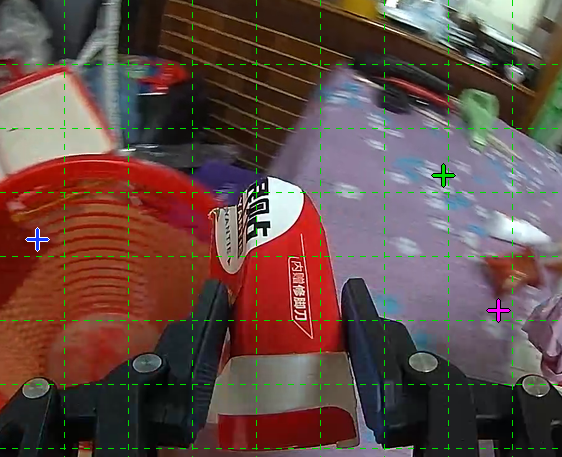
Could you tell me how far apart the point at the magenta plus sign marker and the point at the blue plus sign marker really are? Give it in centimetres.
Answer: About 40.6 centimetres apart.
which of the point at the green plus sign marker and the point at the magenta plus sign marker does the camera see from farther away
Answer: The farther one is the point at the green plus sign marker.
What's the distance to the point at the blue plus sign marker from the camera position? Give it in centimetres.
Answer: Approximately 25.6 centimetres.
